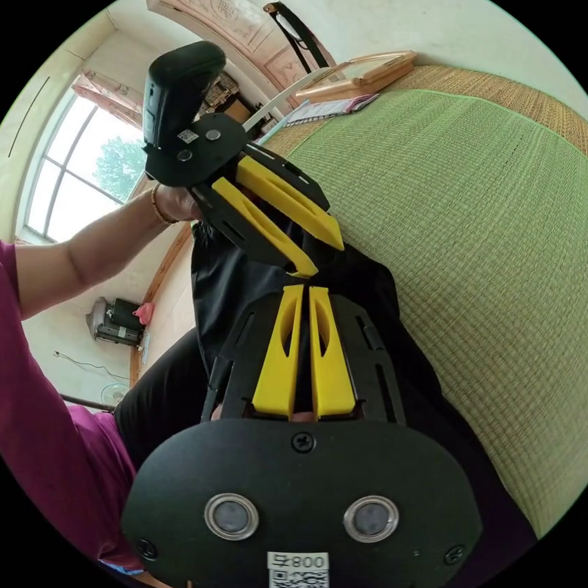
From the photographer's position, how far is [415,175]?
0.232m

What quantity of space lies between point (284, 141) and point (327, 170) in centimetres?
35.3

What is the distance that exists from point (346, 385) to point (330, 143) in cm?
52.4

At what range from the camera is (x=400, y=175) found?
0.249 meters

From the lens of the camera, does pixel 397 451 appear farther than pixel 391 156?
No

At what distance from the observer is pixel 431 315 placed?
0.581 ft

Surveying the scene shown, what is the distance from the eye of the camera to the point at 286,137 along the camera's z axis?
56.6 centimetres

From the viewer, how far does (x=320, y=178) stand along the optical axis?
1.188 ft

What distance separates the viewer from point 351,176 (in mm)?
313

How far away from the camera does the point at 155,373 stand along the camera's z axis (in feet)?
1.140

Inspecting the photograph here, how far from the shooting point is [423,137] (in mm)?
238

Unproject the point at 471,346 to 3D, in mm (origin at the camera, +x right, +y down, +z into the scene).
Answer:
(182, 54, 144)

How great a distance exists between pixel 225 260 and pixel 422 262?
334mm

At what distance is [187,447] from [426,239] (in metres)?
0.276

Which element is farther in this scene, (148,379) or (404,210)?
(148,379)

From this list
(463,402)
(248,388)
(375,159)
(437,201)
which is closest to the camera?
(248,388)

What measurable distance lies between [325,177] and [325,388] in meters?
0.401

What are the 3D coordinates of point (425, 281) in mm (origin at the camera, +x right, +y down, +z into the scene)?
(147, -14, 188)

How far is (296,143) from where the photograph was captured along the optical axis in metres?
0.502

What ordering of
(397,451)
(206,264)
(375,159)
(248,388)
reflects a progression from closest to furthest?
(397,451)
(248,388)
(375,159)
(206,264)

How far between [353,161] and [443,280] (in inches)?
11.57

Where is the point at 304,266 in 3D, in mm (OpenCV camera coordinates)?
(7, -19, 131)

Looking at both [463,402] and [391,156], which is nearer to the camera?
[463,402]
